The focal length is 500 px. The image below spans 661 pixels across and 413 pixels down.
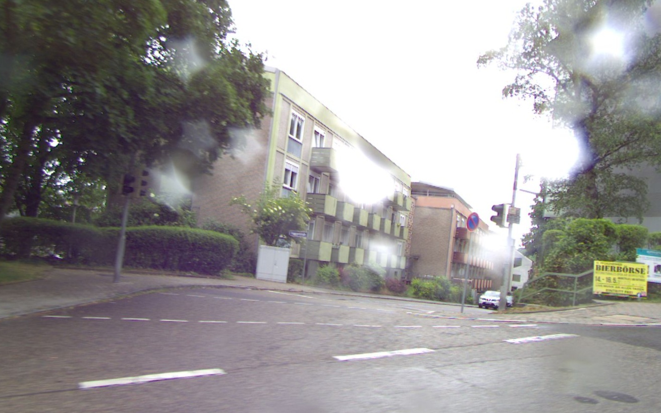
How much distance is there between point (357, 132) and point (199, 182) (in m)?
15.3

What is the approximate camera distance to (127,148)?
1041 centimetres

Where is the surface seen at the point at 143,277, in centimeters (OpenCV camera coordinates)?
(-528, 192, 1350)

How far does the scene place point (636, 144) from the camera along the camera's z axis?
75.6 feet

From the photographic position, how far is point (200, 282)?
15291mm

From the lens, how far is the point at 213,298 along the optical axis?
38.1 feet

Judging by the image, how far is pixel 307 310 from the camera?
10.2m

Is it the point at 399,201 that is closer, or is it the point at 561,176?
the point at 561,176

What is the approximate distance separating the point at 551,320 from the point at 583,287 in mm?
5693

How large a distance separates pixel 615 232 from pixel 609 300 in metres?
4.42

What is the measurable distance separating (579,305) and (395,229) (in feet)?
113

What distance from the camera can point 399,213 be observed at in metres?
52.4

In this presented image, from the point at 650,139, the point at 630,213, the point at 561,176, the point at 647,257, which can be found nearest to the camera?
the point at 647,257

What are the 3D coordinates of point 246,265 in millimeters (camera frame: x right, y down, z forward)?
(-4129, 2761, 23876)

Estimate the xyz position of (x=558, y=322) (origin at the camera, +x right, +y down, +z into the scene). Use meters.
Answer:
(3.95, 1.96, 9.04)

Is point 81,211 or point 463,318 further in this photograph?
point 81,211

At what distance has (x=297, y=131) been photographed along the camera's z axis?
29.6 metres

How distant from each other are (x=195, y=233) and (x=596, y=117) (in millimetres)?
16123

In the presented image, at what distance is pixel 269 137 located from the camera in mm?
26568

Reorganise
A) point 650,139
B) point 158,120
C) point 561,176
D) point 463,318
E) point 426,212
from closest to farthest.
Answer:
point 463,318, point 158,120, point 650,139, point 561,176, point 426,212

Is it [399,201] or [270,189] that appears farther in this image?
[399,201]

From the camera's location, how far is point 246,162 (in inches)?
1058

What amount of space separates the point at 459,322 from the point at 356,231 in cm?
3132
